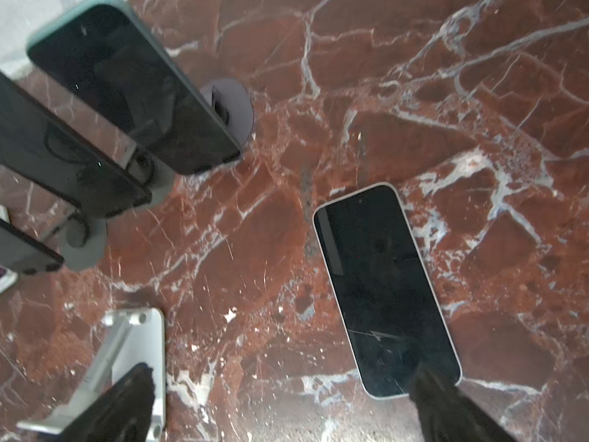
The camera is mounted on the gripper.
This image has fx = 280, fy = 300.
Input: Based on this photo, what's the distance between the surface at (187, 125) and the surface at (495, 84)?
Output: Roughly 242 millimeters in a straight line.
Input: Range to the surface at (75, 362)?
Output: Roughly 317 millimeters.
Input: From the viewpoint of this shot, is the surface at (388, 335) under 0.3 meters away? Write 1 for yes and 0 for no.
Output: 1
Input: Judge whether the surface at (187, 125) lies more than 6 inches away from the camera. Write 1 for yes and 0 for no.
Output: 1
